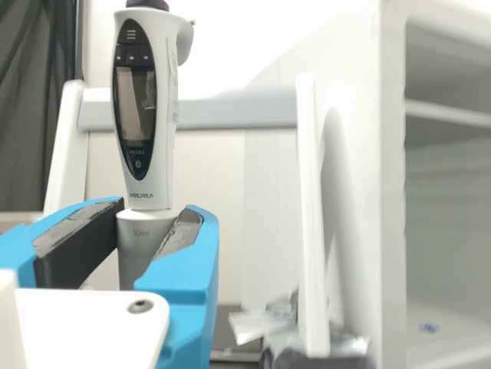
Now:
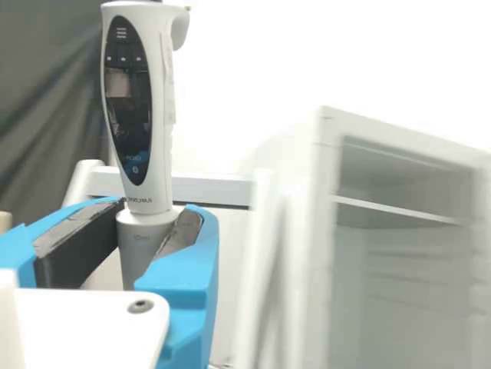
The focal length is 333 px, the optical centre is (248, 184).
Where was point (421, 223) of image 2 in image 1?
[475, 138]
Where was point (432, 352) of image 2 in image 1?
out of view
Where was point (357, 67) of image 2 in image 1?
out of view
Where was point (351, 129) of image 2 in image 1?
[417, 16]
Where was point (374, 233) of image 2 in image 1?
[406, 158]
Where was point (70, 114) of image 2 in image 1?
[31, 57]
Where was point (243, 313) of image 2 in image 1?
[304, 255]
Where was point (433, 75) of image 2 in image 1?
out of view
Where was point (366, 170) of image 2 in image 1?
[411, 80]
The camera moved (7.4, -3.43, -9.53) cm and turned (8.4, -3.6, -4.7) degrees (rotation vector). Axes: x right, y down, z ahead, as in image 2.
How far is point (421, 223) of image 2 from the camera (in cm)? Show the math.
In image 1: (475, 138)
Lens distortion: small
Without the rotation = (475, 138) rotated by (-8.4, 3.6, 4.7) degrees = (507, 206)
Parallax in x = 507 - 421 = 86 px
Pixels from centre = 507 - 248 = 259 px
Depth = (focal length · move right - pixels from centre · move ahead) / parallax = (333 · 7.4 - 259 · (-9.53)) / 86 = (2464.2 - (-2468.27)) / 86 = 4932.47 / 86 = 57.4 cm
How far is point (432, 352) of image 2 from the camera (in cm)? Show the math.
In image 1: out of view, so can't triangulate
Depth by eye ≈ 54.7 cm
